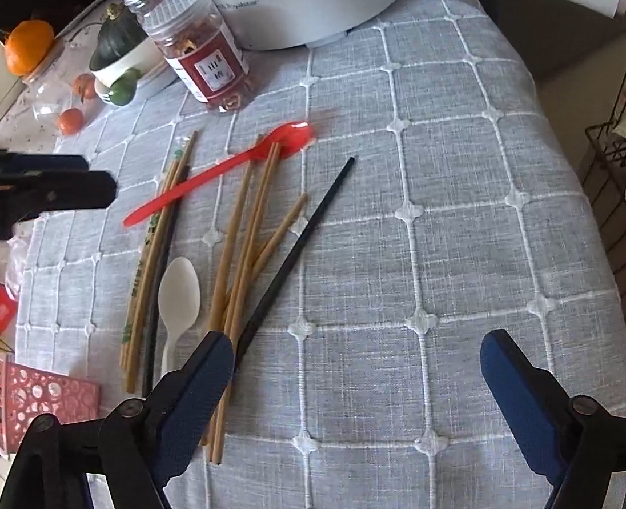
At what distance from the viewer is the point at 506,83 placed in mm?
220

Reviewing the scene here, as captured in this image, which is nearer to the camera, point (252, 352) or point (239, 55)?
point (252, 352)

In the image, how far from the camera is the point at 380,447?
17.1cm

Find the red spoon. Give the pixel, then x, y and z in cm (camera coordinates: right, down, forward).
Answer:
[216,171], at (-8.0, -6.6, 27.4)

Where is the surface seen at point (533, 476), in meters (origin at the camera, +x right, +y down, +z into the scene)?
(0.112, 0.122, 0.132)

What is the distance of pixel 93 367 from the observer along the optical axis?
25.9cm

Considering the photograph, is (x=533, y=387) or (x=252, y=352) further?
(x=252, y=352)

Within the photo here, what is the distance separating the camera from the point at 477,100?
0.728ft

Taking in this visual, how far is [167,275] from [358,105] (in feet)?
0.654

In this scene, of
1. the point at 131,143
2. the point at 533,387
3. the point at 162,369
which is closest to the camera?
the point at 533,387

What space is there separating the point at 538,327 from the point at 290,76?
0.283m

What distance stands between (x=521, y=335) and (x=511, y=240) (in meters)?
0.057

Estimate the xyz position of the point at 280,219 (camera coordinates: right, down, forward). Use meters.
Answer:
(-0.023, -0.024, 0.244)

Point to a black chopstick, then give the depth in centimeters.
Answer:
[300,247], 22.9 centimeters

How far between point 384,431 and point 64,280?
1.108 ft

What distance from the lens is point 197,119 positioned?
1.037 ft

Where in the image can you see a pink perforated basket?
(34,401)

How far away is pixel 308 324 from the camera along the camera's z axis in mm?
211

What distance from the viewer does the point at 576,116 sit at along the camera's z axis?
0.469 metres

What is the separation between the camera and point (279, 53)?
311 mm
